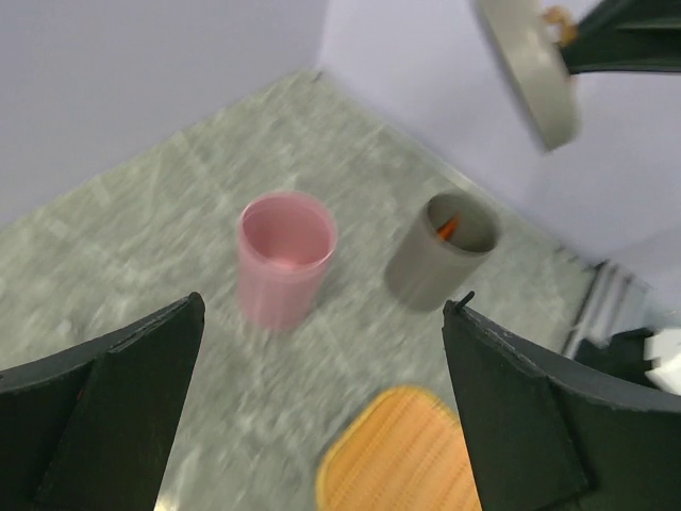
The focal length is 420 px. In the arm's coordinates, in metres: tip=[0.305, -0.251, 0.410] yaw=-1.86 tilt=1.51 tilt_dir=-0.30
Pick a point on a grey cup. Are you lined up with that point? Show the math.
Grey cup: at (427, 268)
Where the gripper would land if it went straight down: (255, 475)
Error right in the picture ≈ 0.181 m
Error up in the picture ≈ 0.231 m
Picture right, in the arm's axes = (cos(yaw), sin(yaw)) = (cos(-1.86), sin(-1.86)) = (-0.285, -0.958)
Picture up, in the arm's axes = (-sin(yaw), cos(yaw)) = (0.958, -0.285)
Move = error right · picture right + error up · picture up = 0.181 · (-0.285, -0.958) + 0.231 · (0.958, -0.285) = (0.170, -0.239) m
Goal = tip + move = (0.305, -0.251) + (0.170, -0.239) = (0.475, -0.490) m
Length of the move = √(0.170² + (-0.239)²) = 0.293 m
Lined up (within 0.02 m)? 0.293 ≥ 0.02, so no
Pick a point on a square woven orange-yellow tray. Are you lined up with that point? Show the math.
Square woven orange-yellow tray: at (400, 458)
Where the gripper would land if it went straight down: (255, 475)
Error right in the picture ≈ 0.169 m
Error up in the picture ≈ 0.026 m
Picture right, in the arm's axes = (cos(yaw), sin(yaw)) = (cos(-1.86), sin(-1.86)) = (-0.285, -0.958)
Picture up, in the arm's axes = (-sin(yaw), cos(yaw)) = (0.958, -0.285)
Move = error right · picture right + error up · picture up = 0.169 · (-0.285, -0.958) + 0.026 · (0.958, -0.285) = (-0.023, -0.169) m
Goal = tip + move = (0.305, -0.251) + (-0.023, -0.169) = (0.282, -0.420) m
Length of the move = √((-0.023)² + (-0.169)²) = 0.171 m
Lined up (within 0.02 m)? 0.171 ≥ 0.02, so no
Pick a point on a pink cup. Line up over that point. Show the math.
Pink cup: at (287, 228)
Where the gripper would land if it went straight down: (255, 475)
Error right in the picture ≈ -0.001 m
Error up in the picture ≈ 0.264 m
Picture right, in the arm's axes = (cos(yaw), sin(yaw)) = (cos(-1.86), sin(-1.86)) = (-0.285, -0.958)
Picture up, in the arm's axes = (-sin(yaw), cos(yaw)) = (0.958, -0.285)
Move = error right · picture right + error up · picture up = -0.001 · (-0.285, -0.958) + 0.264 · (0.958, -0.285) = (0.253, -0.074) m
Goal = tip + move = (0.305, -0.251) + (0.253, -0.074) = (0.558, -0.325) m
Length of the move = √(0.253² + (-0.074)²) = 0.264 m
Already lined up (within 0.02 m)? 0.264 ≥ 0.02, so no
